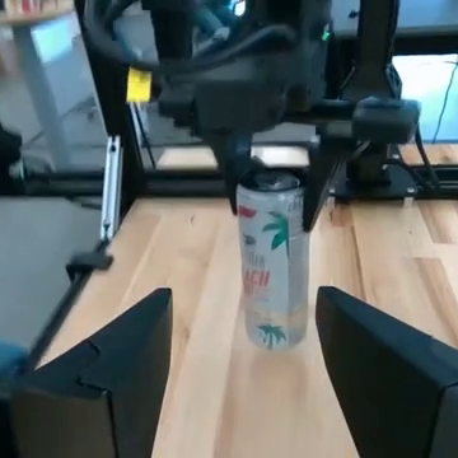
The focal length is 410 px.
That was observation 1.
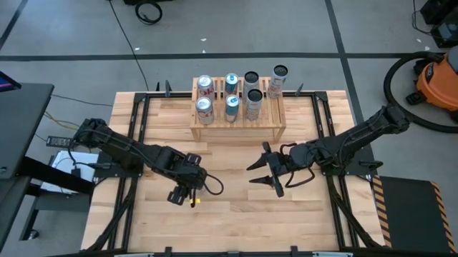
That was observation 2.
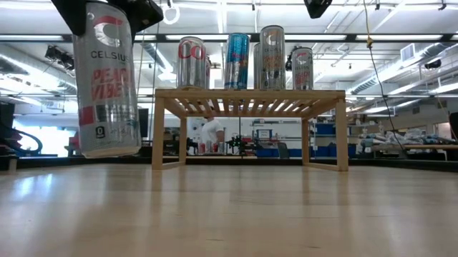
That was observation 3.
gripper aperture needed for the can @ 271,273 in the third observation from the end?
5.3 cm.
